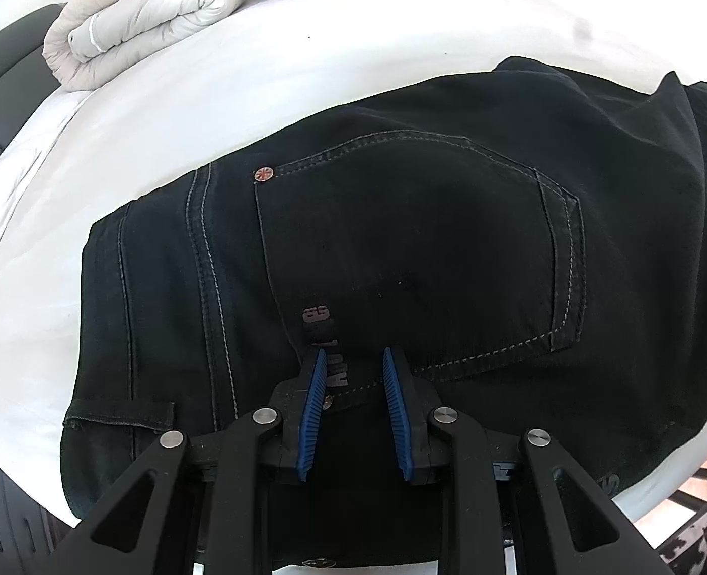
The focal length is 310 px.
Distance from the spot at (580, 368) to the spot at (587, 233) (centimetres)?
6.9 centimeters
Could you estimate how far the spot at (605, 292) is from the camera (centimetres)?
11.8 centimeters
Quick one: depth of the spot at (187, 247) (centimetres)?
15.7 centimeters
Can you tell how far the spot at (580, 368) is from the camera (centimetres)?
11.0 centimeters
